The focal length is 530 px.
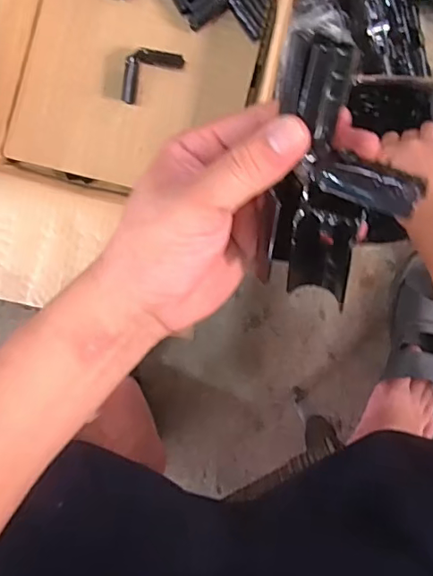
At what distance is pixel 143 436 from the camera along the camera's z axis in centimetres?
65.5

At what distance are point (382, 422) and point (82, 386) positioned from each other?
0.48 metres

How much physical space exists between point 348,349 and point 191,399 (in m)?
0.22

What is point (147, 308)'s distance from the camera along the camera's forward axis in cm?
27.7

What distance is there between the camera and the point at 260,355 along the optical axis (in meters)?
0.73

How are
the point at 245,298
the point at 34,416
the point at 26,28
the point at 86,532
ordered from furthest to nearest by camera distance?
the point at 245,298, the point at 26,28, the point at 86,532, the point at 34,416

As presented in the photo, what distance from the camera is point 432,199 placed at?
1.681ft

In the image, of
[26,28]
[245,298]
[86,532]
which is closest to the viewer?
[86,532]

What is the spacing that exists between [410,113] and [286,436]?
0.46 metres

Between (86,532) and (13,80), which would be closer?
(86,532)

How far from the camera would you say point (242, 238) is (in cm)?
31.0

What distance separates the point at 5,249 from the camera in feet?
1.94

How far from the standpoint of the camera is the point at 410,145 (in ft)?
1.76

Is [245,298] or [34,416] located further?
[245,298]

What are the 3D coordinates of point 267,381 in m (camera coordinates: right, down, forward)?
(0.070, 0.120, 0.739)

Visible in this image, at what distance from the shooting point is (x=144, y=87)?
62.8cm

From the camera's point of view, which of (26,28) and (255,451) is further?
(255,451)

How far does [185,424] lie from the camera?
0.75 meters

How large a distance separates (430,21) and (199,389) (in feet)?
1.89

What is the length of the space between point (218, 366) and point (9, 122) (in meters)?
0.40

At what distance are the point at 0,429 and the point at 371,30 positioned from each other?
1.867ft

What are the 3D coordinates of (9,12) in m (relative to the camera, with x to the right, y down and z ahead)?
(-0.220, -0.291, 0.549)

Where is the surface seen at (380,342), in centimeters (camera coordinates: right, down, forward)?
(22.1, 7.1, 71.5)
